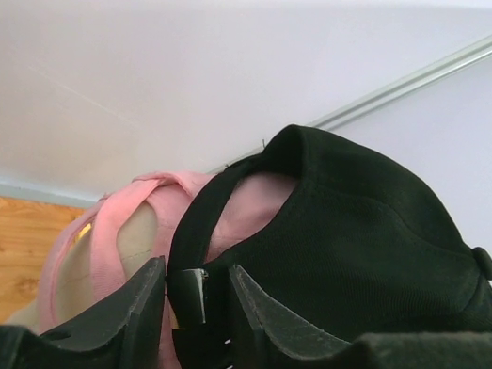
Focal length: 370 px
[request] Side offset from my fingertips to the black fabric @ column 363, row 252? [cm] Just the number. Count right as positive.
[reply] 7.4
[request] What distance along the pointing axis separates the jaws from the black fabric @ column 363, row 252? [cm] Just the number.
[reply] 1.4
